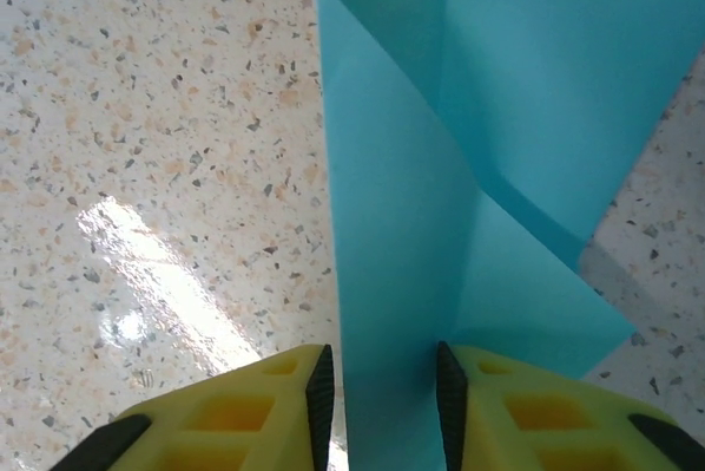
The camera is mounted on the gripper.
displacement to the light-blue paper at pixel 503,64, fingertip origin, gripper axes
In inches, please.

right 1.1, up 2.0, forward 1.7

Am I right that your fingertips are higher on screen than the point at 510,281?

no

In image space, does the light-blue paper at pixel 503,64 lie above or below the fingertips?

above

